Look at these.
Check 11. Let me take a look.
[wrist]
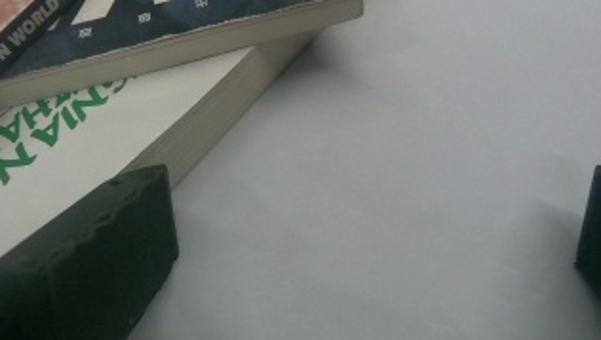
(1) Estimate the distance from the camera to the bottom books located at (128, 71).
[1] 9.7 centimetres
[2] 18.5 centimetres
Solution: 1
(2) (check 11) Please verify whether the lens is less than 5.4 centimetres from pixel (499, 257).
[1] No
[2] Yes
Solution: 1
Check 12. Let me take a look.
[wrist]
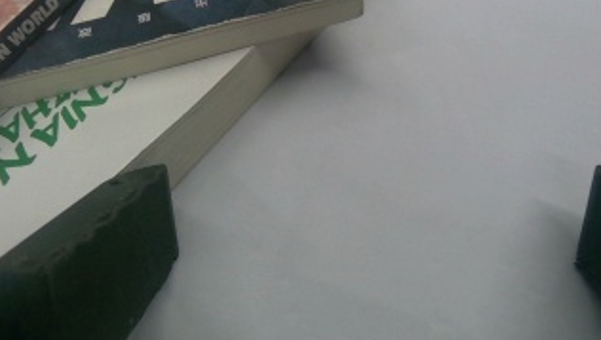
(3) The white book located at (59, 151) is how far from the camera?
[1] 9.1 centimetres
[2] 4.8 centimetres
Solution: 1
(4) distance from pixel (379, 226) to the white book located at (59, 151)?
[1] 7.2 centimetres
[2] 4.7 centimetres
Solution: 1
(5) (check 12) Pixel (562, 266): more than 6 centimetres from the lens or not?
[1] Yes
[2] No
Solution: 1
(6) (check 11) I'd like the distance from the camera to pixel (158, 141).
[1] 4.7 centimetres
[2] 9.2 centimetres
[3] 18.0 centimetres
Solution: 2
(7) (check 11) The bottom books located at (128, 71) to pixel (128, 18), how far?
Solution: 1.2 centimetres
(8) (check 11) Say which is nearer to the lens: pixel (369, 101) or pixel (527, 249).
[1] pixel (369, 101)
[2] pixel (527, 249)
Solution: 2
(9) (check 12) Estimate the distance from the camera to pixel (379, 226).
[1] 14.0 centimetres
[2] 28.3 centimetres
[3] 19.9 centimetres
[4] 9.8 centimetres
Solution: 4
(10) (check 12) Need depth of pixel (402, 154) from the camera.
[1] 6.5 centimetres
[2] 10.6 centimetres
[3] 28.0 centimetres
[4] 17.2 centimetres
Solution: 2
